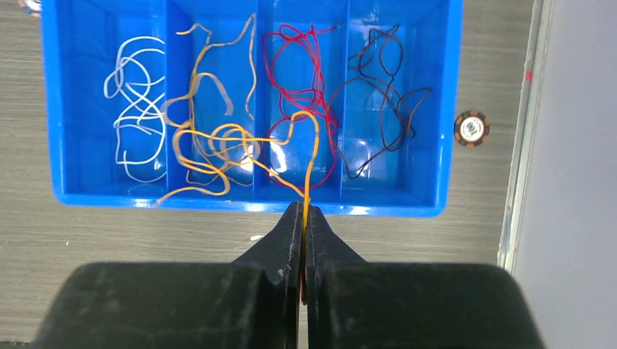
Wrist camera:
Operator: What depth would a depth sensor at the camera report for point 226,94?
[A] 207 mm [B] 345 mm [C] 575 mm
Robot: [B] 345 mm
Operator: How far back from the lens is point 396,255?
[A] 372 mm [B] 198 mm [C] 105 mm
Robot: [A] 372 mm
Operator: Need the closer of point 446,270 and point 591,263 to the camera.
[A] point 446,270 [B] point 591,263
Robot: [A] point 446,270
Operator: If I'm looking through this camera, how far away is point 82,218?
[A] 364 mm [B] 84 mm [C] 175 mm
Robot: [A] 364 mm
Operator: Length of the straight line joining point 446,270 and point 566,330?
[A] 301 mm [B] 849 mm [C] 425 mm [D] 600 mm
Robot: [C] 425 mm
